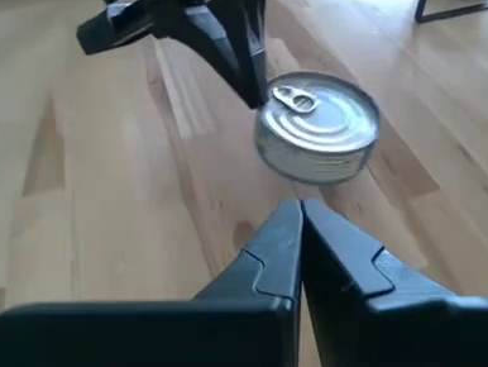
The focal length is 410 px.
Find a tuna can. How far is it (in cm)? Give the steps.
Pixel: (317, 114)
Opposite edges: (260, 109), (371, 149)
Apparent size = sqrt((371 - 260)**2 + (149 - 109)**2) = 118 px
Real size ~ 7.5 cm
Distance from the camera = focal length * real size / apparent size = 410 * 7.5 / 118 = 26.1 cm
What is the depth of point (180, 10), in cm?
24.1
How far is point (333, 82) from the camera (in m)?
0.293
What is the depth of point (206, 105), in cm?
37.3
